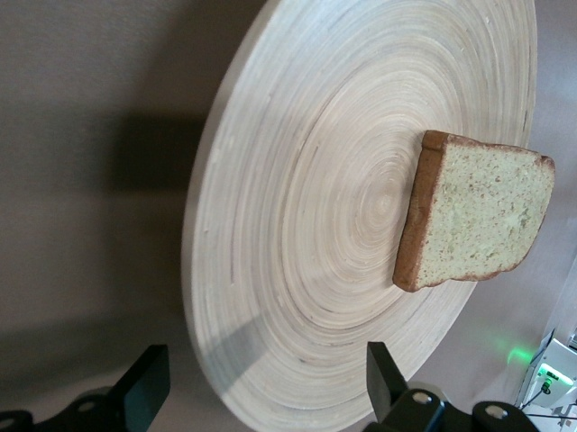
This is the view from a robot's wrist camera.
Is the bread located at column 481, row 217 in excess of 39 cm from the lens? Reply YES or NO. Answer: NO
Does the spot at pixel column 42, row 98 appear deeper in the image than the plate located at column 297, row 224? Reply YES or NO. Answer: NO
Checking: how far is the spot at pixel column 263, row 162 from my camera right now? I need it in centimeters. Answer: Approximately 14.3 cm
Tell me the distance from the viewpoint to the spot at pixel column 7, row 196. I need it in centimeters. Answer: Approximately 11.6 cm
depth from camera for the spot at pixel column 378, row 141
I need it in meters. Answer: Approximately 0.212 m
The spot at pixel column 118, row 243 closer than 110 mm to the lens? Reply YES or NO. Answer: NO
